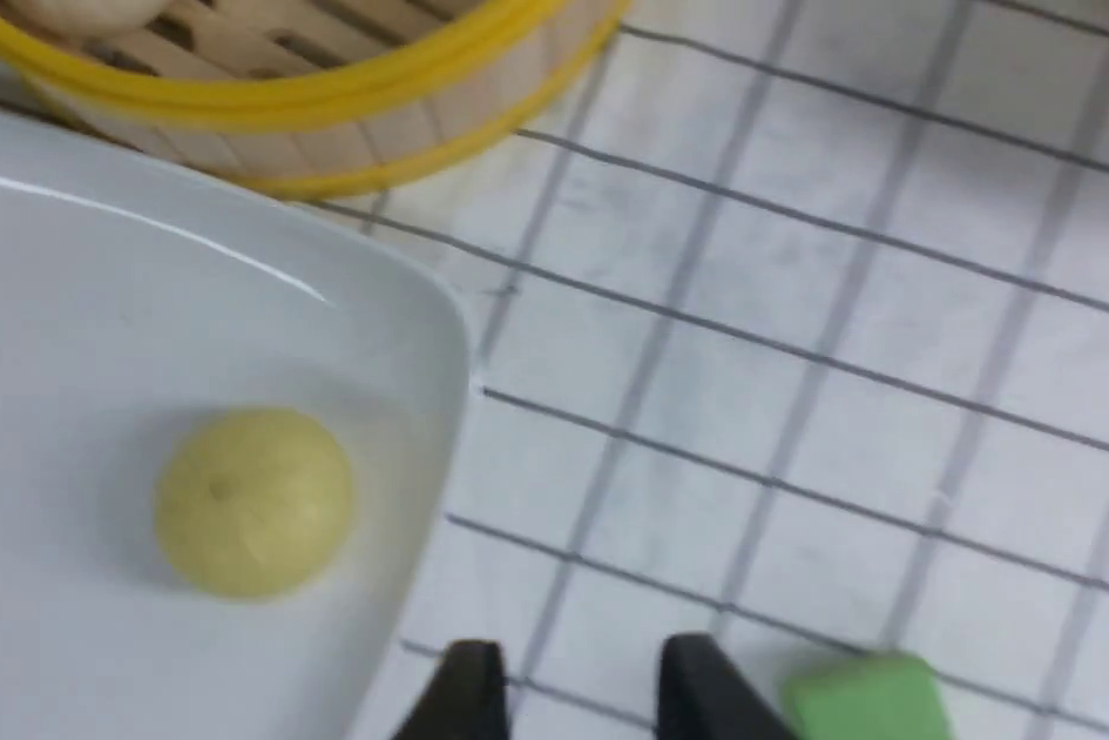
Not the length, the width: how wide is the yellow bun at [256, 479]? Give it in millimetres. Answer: 51 millimetres
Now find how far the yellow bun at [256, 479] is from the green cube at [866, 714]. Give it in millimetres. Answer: 169 millimetres
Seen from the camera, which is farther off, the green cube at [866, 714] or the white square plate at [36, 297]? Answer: the white square plate
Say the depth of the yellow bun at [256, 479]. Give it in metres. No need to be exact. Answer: 0.28 metres
